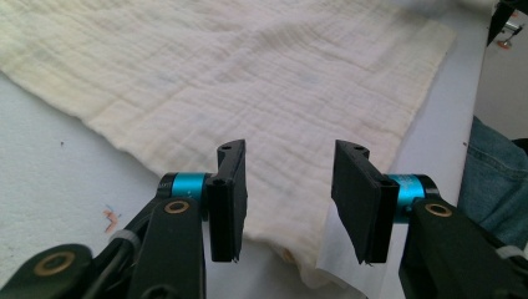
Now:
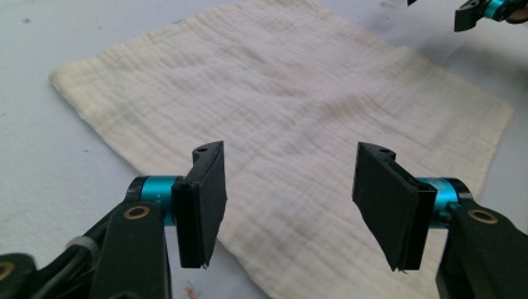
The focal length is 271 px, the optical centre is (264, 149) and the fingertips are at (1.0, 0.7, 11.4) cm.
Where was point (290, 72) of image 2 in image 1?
[227, 10]
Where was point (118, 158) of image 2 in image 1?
[30, 96]
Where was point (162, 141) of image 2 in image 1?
[80, 76]
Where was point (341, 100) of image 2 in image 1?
[277, 28]
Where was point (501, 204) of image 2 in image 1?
[443, 121]
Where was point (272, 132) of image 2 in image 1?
[204, 63]
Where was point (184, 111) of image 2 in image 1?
[108, 49]
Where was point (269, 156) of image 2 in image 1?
[200, 85]
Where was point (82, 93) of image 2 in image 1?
out of view
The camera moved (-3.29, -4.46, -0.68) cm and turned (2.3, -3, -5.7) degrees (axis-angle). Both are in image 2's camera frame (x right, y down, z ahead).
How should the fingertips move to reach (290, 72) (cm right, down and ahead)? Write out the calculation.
Match in image 1: (227, 10)
Lens distortion: small
With the camera's turn undone = (227, 10) rotated by (-2.3, 3, 5.7) degrees = (255, 22)
Parallax in y = 22 - 72 = -50 px
Pixels from centre = 22 - 149 = -127 px
Depth = (focal length · move down - pixels from centre · move ahead) / parallax = (271 · (-4.46) - (-127) · (-0.68)) / (-50) = (-1208.66 - 86.36) / (-50) = -1295.02 / (-50) = 25.9 cm
Right of the camera = (x - centre x) · depth / focal length = (290 - 264) · 25.9 / 271 = 2.5 cm
Down from the camera = (y - centre y) · depth / focal length = (72 - 149) · 25.9 / 271 = -7.4 cm
From the fingertips = (right, down, depth) - fingertips = (2.5, -7.4, 25.9) - (1.0, 0.7, 11.4) = (1.5, -8.1, 14.5) cm
Between the fingers? no
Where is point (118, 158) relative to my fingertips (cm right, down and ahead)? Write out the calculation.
Match in image 1: (30, 96)
Lens distortion: small
With the camera's turn undone = (30, 96) rotated by (-2.3, 3, 5.7) degrees = (61, 88)
Parallax in y = 88 - 158 = -70 px
Pixels from centre = 88 - 149 = -61 px
Depth = (focal length · move down - pixels from centre · move ahead) / parallax = (271 · (-4.46) - (-61) · (-0.68)) / (-70) = (-1208.66 - 41.48) / (-70) = -1250.14 / (-70) = 17.9 cm
Right of the camera = (x - centre x) · depth / focal length = (118 - 264) · 17.9 / 271 = -9.6 cm
Down from the camera = (y - centre y) · depth / focal length = (158 - 149) · 17.9 / 271 = 0.6 cm
From the fingertips = (right, down, depth) - fingertips = (-9.6, 0.6, 17.9) - (1.0, 0.7, 11.4) = (-10.6, -0.1, 6.5) cm
Between the fingers? no
